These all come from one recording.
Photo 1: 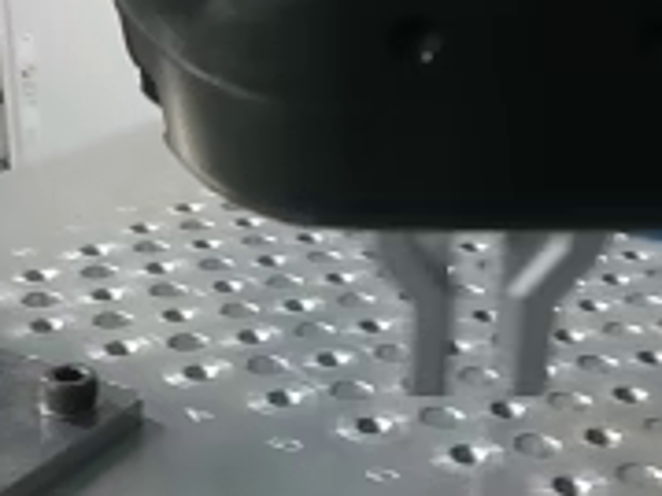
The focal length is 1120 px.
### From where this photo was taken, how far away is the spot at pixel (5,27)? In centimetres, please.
169.8 centimeters

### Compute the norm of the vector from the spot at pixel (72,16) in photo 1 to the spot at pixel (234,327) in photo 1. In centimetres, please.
146.5 centimeters

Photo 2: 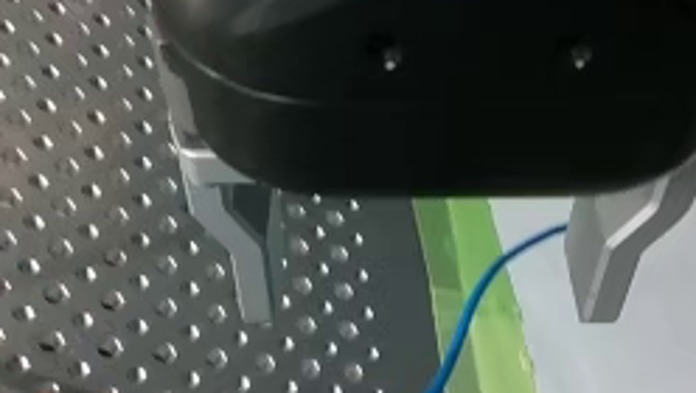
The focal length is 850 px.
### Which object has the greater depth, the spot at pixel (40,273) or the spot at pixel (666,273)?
The spot at pixel (666,273)

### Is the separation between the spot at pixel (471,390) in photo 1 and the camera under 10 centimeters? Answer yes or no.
No

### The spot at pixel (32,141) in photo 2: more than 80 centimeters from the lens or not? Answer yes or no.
No

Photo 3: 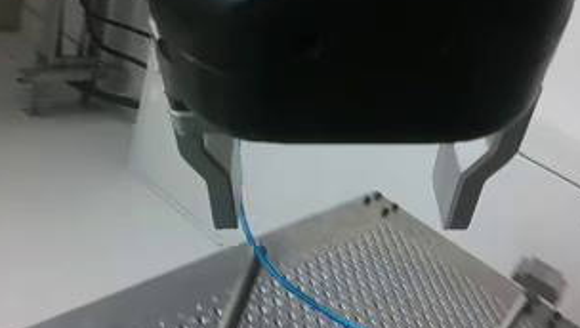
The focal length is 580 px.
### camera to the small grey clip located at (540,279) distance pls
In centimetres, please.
51.6 centimeters

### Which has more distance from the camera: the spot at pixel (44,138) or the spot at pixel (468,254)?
The spot at pixel (44,138)

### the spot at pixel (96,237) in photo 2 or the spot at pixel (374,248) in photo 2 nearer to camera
The spot at pixel (96,237) in photo 2

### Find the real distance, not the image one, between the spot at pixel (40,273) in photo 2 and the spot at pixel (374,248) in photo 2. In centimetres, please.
15.0 centimeters

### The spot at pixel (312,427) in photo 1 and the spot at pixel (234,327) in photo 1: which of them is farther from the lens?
The spot at pixel (234,327) in photo 1

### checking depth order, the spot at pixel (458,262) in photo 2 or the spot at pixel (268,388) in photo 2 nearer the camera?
The spot at pixel (268,388) in photo 2

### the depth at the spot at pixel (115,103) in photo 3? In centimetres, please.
222.5 centimeters

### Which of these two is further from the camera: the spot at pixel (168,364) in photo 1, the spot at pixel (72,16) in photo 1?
The spot at pixel (72,16) in photo 1

